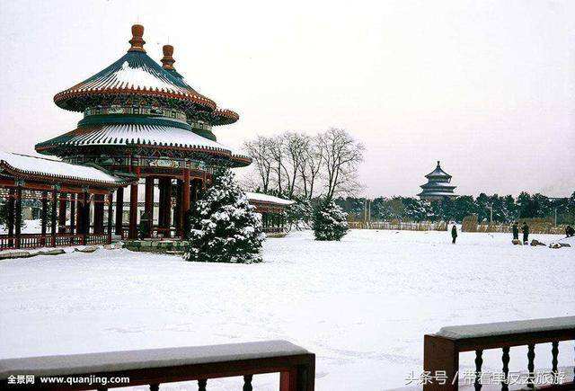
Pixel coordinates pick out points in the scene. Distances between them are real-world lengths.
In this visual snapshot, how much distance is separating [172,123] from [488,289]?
56.9ft

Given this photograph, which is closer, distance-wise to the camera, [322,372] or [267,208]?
[322,372]

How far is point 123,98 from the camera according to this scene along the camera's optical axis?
25.3 m

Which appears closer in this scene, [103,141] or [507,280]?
[507,280]

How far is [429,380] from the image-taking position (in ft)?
10.9

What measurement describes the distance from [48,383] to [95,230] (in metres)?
23.6

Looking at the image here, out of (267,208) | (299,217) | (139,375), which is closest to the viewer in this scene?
(139,375)

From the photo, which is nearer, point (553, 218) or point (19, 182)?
point (19, 182)

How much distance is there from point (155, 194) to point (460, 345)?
4781 cm

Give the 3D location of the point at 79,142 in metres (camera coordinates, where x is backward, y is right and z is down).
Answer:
(-23.36, -8.97, -2.29)

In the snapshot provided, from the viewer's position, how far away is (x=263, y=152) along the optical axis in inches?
2576

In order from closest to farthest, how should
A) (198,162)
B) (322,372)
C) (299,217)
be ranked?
(322,372)
(198,162)
(299,217)

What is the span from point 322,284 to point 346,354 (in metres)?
6.54

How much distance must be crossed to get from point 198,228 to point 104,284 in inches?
293

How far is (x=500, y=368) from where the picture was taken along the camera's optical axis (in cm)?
641

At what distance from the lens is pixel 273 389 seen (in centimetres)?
566

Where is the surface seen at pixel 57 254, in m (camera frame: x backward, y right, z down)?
(-19.11, -8.10, 2.09)

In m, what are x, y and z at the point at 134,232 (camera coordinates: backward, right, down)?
(-23.92, -6.76, 1.63)

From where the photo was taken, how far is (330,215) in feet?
125

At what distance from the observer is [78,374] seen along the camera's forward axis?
228cm

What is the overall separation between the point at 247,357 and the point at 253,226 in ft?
56.9

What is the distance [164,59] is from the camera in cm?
3353

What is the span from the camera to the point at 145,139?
76.7 ft
